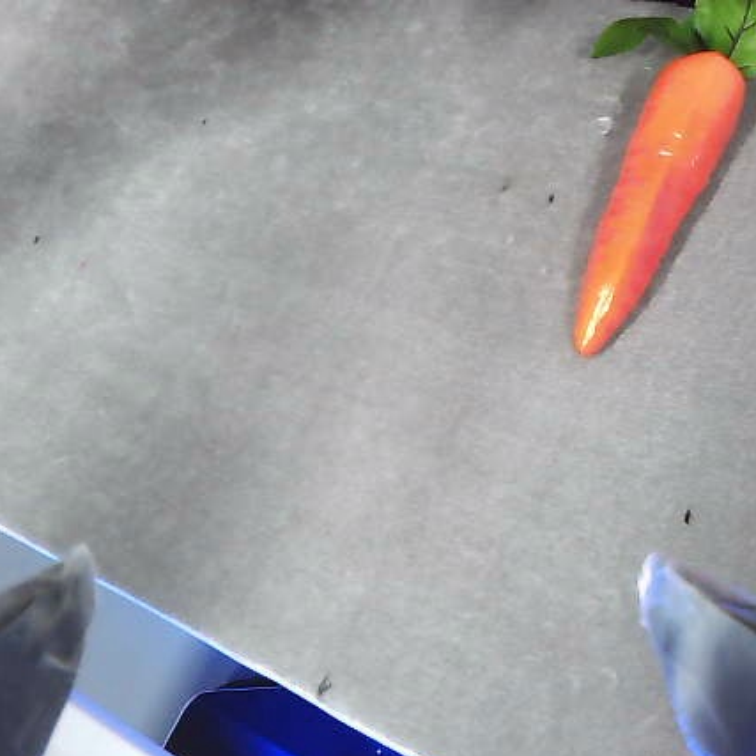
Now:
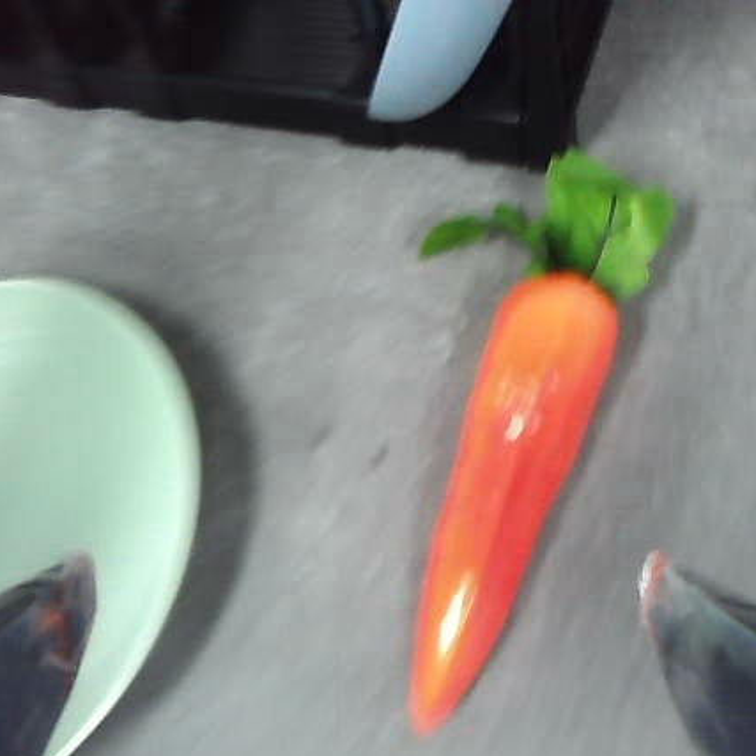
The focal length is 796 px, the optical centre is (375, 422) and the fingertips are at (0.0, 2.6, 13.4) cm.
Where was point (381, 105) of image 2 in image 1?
out of view
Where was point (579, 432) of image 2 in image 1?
[711, 166]
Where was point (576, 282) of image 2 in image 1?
[717, 56]
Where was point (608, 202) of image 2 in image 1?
[743, 8]
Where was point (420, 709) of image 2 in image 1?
[582, 339]
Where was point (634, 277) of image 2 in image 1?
out of view
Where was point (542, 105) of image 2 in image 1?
out of view
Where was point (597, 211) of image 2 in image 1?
[735, 15]
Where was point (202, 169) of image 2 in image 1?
[413, 5]
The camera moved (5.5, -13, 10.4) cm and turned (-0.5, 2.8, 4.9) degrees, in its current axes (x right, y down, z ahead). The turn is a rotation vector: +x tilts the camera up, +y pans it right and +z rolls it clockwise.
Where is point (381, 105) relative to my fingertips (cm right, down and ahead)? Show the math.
In image 1: out of view, so can't triangulate
Depth by eye ≈ 26.6 cm
Right of the camera = (x - centre x) × depth / focal length = (381 - 375) × 26.6 / 796 = 0.2 cm
Down from the camera = (y - centre y) × depth / focal length = (105 - 422) × 26.6 / 796 = -10.6 cm
Offset = (right, down, depth) - fingertips = (0.2, -10.6, 26.6) - (0.0, 2.6, 13.4) = (0.2, -13.2, 13.2) cm
Between the fingers? no
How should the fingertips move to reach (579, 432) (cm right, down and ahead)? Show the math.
In image 1: (711, 166)
Lens distortion: small
With the camera's turn undone = (711, 166) rotated by (0.5, -2.8, -4.9) degrees = (644, 137)
Parallax in y = 137 - 432 = -295 px
Pixels from centre = 137 - 422 = -285 px
Depth = (focal length × move down - pixels from centre × move ahead) / parallax = (796 × (-13) - (-285) × 10.4) / (-295) = (-10348 - (-2964)) / (-295) = -7384 / (-295) = 25.0 cm
Right of the camera = (x - centre x) × depth / focal length = (579 - 375) × 25.0 / 796 = 6.4 cm
Down from the camera = (y - centre y) × depth / focal length = (432 - 422) × 25.0 / 796 = 0.3 cm
Offset = (right, down, depth) - fingertips = (6.4, 0.3, 25.0) - (0.0, 2.6, 13.4) = (6.4, -2.3, 11.6) cm
Between the fingers? no
